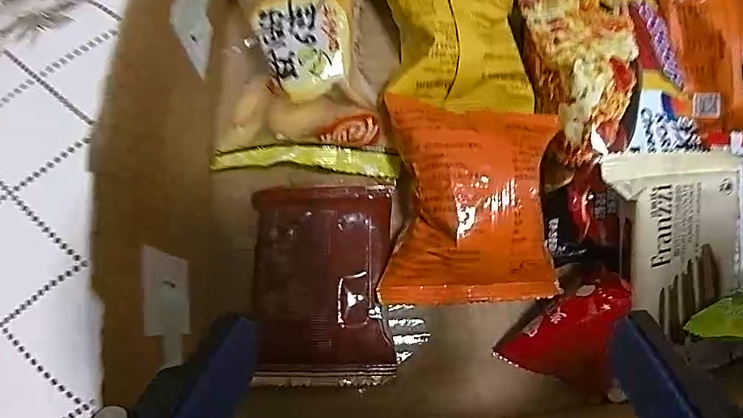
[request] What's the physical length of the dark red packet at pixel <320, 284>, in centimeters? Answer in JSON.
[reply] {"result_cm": 8.6}
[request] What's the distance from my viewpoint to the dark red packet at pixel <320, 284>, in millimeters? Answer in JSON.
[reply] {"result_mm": 200}
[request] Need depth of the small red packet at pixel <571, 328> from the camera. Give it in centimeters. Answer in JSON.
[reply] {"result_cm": 20.0}
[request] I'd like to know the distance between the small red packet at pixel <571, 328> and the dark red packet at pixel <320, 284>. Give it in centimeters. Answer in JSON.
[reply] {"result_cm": 10.8}
